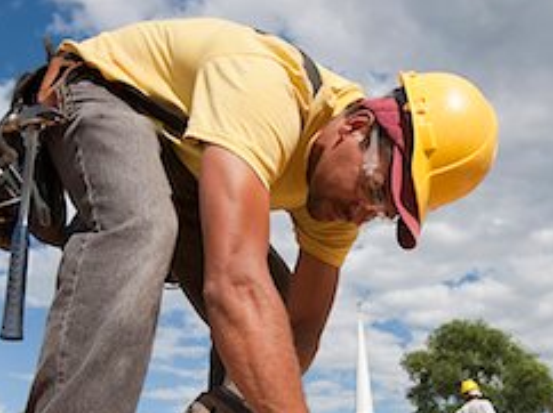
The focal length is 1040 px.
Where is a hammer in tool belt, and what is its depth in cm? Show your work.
Location: (26, 199)
Edge pixels: (10, 338), (33, 106)
Size in pixels = sqrt((33 - 10)^2 + (338 - 106)^2) = 233 px
Physical size ≈ 39.7 cm
Depth = focal length * physical size / size in pixels = 1040 * 39.7 / 233 = 177.2 cm
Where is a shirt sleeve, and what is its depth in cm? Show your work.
Location: (247, 112)
Edge pixels: (209, 62), (284, 167)
Size in pixels = sqrt((284 - 209)^2 + (167 - 62)^2) = 129 px
Physical size ≈ 20.2 cm
Depth = focal length * physical size / size in pixels = 1040 * 20.2 / 129 = 162.9 cm
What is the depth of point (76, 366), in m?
1.577
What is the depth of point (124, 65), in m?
1.825
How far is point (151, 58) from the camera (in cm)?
181.8
